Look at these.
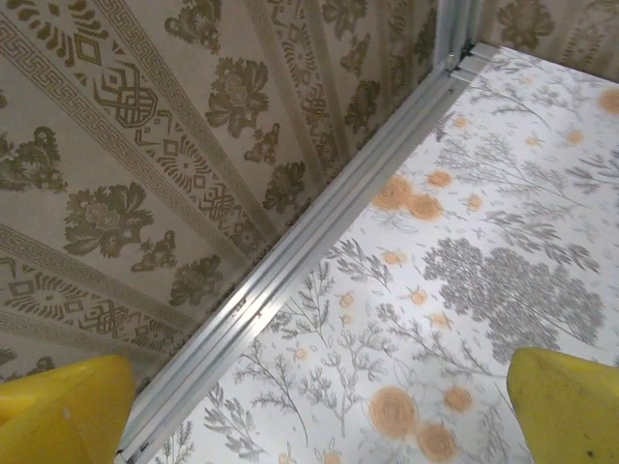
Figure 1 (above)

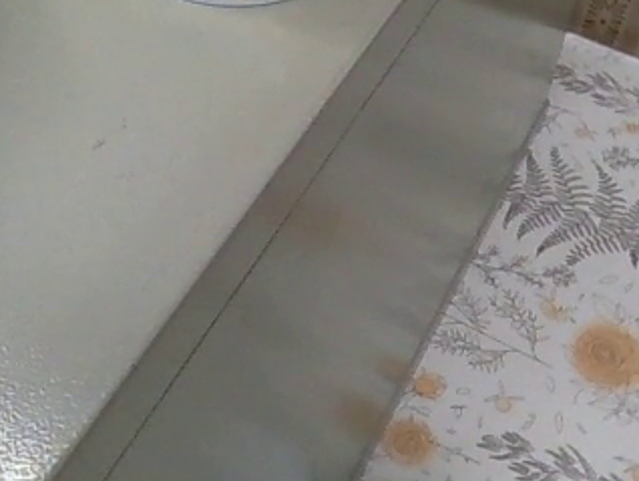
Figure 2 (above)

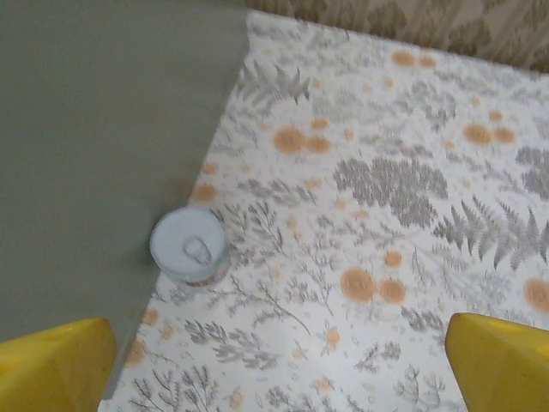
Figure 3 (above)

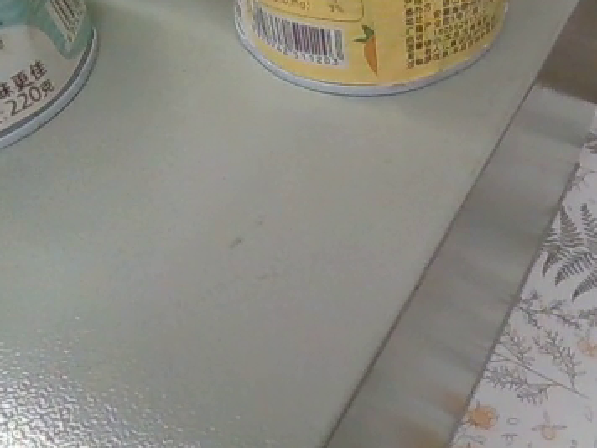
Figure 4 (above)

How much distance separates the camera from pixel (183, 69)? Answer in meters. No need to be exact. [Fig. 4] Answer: Approx. 0.18 meters
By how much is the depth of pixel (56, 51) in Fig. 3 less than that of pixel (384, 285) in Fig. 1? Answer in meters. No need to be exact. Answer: 0.20 meters
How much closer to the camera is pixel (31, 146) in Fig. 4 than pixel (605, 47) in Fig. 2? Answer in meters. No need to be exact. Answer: 0.50 meters
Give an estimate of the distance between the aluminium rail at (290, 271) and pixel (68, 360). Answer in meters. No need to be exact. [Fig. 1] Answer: Approx. 0.22 meters
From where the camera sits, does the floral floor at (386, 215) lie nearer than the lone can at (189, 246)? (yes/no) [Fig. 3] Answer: No
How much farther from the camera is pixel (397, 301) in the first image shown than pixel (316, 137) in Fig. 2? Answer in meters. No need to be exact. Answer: 0.19 meters
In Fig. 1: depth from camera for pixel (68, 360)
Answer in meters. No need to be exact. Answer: Approx. 0.32 meters
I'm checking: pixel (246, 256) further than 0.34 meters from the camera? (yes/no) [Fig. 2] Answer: No
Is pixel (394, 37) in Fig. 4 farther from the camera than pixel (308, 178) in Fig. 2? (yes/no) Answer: No
